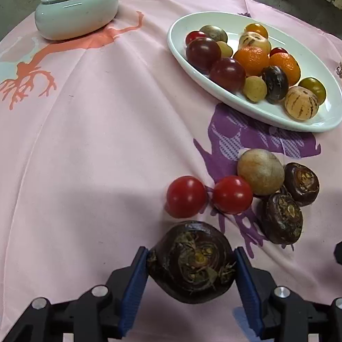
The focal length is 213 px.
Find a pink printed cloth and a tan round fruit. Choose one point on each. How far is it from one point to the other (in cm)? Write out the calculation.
Pink printed cloth: pixel (69, 167), depth ~ 15.8 cm
Tan round fruit: pixel (260, 171), depth ~ 15.7 cm
Offset in the image plane ~ 15.7 cm
Depth offset = 15.8 - 15.7 = 0.1 cm
Straight-line distance = sqrt(offset in the image plane**2 + depth offset**2) = sqrt(15.7**2 + 0.1**2) = 15.7 cm
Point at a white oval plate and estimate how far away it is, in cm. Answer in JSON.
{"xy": [323, 116], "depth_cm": 22.4}
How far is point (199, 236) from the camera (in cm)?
10.9
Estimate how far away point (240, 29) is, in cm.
26.2
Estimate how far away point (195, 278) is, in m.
0.100
